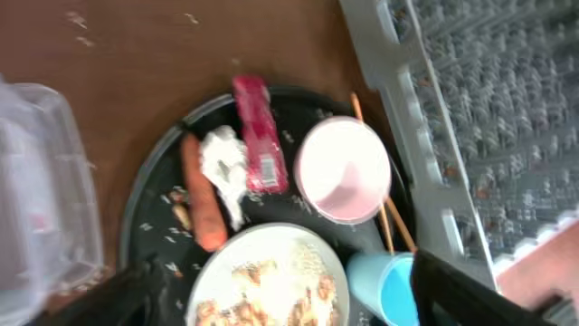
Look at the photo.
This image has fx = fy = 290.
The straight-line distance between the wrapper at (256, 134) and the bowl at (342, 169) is 13.1 cm.
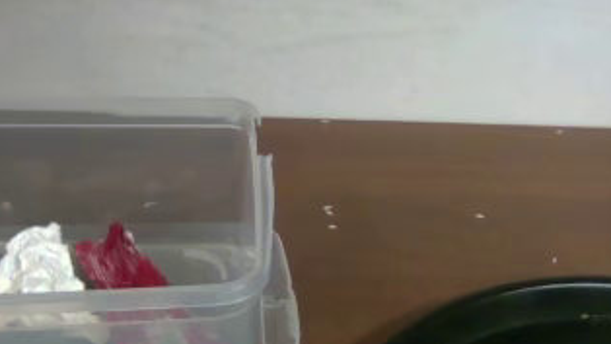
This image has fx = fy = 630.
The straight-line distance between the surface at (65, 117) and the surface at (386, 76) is 34.3 cm.
